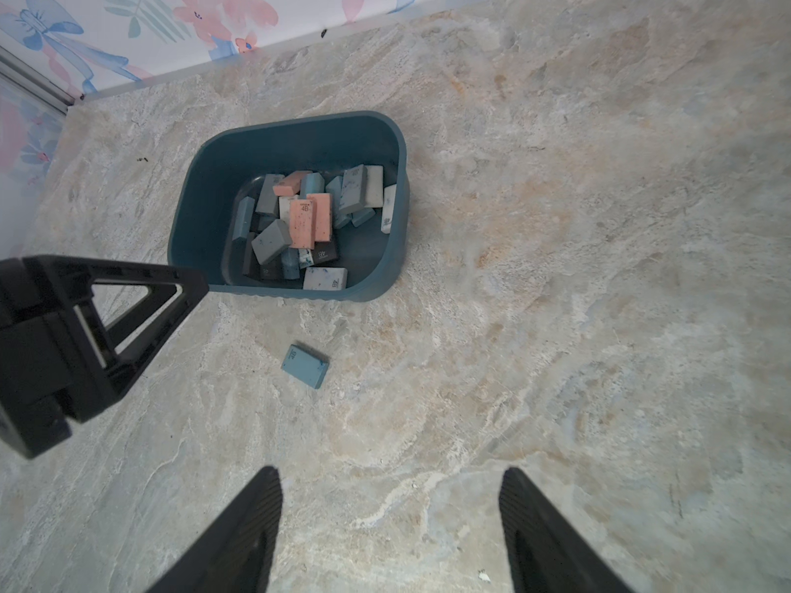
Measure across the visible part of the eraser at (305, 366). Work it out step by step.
Actual size ≈ 4.6 cm
Edge pixels: (285, 356), (324, 377)
Apparent size = √((324 - 285)² + (377 - 356)²) = 44 px
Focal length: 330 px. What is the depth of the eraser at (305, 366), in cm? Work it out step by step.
Depth = focal length · actual size / apparent size = 330 · 4.6 / 44 = 34.5 cm
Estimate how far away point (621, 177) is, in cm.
28.5
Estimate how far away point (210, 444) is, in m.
0.34
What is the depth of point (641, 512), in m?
0.23
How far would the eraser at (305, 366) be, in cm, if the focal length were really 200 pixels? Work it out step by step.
Depth = focal length · actual size / apparent size = 200 · 4.6 / 44 = 20.9 cm
